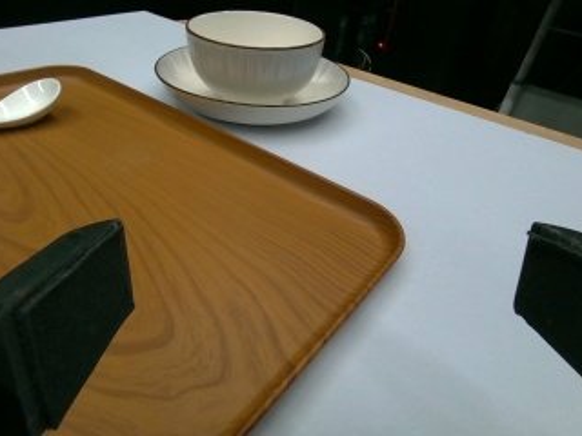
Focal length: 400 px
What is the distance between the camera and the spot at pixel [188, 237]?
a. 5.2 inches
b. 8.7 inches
b.
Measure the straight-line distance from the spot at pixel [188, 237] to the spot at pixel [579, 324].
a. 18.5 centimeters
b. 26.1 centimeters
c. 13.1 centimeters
a.
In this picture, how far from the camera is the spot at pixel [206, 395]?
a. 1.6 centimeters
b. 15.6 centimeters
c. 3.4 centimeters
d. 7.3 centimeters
b.
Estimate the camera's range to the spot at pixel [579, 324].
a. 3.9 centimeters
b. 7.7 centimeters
b.
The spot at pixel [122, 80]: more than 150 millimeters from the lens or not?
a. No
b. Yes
b.
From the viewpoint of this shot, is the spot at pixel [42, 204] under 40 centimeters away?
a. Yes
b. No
a.
